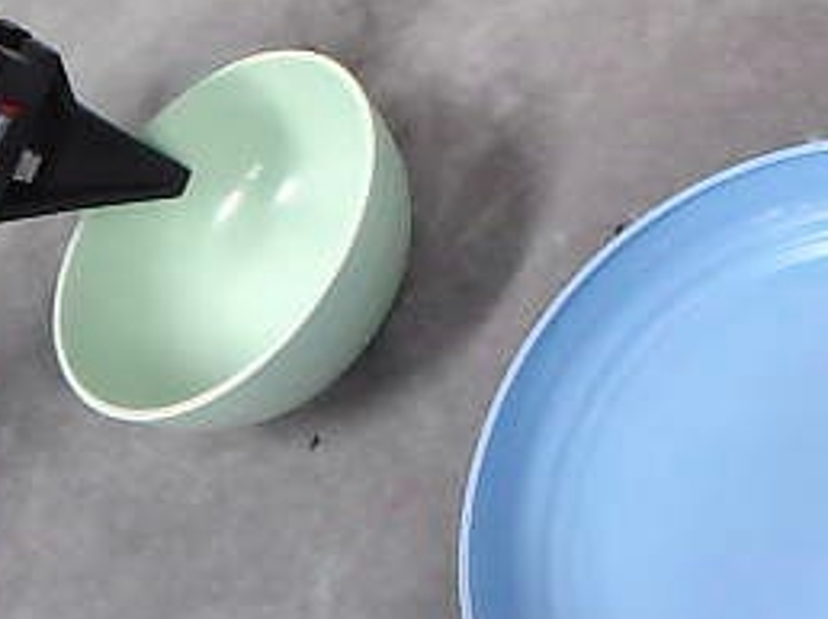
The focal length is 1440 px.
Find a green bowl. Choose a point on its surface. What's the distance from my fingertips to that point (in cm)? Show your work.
Where the fingertips would meet: pixel (506, 461), depth: about 12.3 cm
Green bowl: pixel (216, 309), depth: about 51.9 cm
Ahead = object depth - fingertip depth = 51.9 - 12.3 = 39.6 cm
Right of the fingertips: about -10.1 cm
Down from the fingertips: about 4.1 cm
Distance = sqrt(ahead^2 + right^2 + down^2) = sqrt(39.6^2 + (-10.1)^2 + 4.1^2) = 41.1 cm
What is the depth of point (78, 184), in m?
0.496
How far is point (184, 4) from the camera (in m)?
0.662
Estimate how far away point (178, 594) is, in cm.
46.0
